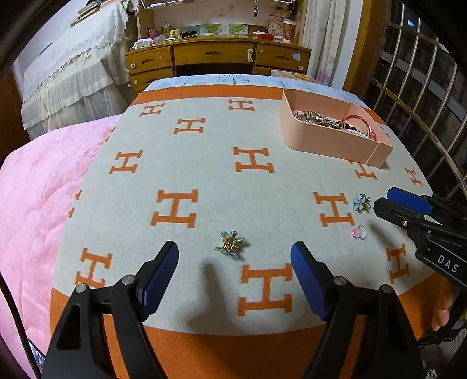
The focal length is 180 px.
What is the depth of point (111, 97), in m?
0.875
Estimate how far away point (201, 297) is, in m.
0.129
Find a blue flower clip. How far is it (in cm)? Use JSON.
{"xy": [360, 202], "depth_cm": 17.4}
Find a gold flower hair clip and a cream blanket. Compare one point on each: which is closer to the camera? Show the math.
Gold flower hair clip: at (231, 246), depth: about 14.3 cm
Cream blanket: at (204, 140), depth: about 23.7 cm
Comparison: 14.3 < 23.7
Answer: gold flower hair clip
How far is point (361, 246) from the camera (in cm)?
15.1
